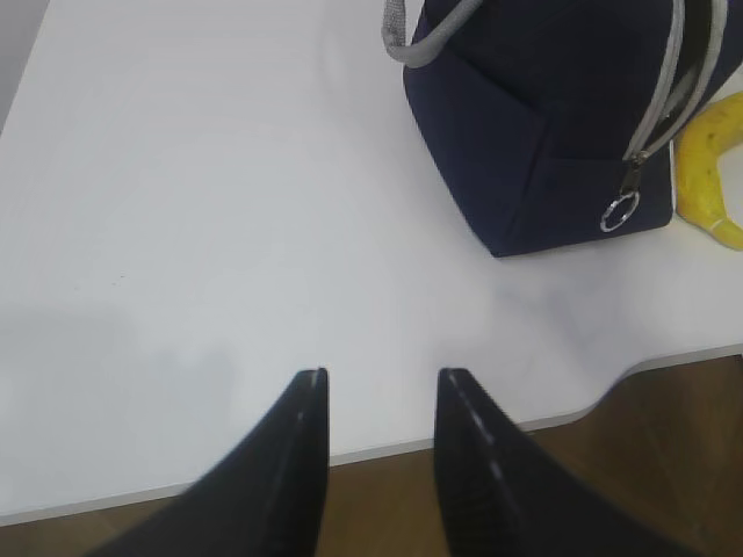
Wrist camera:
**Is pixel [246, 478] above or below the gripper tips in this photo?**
In the photo, pixel [246, 478] is below the gripper tips.

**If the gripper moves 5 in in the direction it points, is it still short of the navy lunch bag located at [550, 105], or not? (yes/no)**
yes

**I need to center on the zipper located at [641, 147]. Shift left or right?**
Right, that's it.

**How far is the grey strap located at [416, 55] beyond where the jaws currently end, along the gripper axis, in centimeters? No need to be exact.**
About 28 cm along the axis.

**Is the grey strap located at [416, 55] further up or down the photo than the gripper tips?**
In the photo, the grey strap located at [416, 55] appears further up.

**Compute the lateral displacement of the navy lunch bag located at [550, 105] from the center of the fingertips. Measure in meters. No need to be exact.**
Something like 0.09 m to the right.

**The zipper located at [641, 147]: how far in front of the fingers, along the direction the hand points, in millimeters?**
230 mm more.

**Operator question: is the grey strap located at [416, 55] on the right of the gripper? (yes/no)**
yes

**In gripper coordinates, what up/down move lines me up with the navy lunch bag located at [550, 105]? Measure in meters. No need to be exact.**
Move the gripper 0.04 m up.

